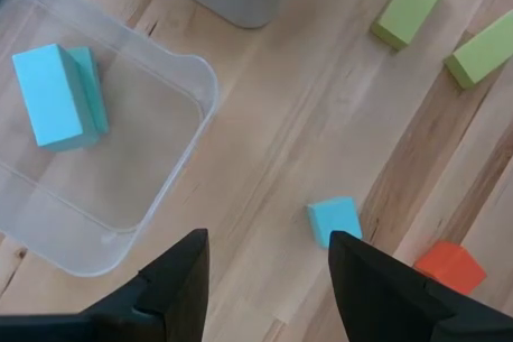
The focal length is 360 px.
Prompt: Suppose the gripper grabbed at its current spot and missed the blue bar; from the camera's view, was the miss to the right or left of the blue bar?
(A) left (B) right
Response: (B) right

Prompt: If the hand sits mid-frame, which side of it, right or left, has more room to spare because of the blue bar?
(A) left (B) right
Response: (B) right

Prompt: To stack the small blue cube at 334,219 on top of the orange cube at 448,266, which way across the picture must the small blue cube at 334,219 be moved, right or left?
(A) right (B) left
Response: (A) right

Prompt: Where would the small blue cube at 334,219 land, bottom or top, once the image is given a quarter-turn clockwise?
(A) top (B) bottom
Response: (B) bottom

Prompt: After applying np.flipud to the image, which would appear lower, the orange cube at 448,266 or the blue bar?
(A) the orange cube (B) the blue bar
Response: (B) the blue bar

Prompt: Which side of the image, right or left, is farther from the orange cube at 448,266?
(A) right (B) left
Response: (B) left

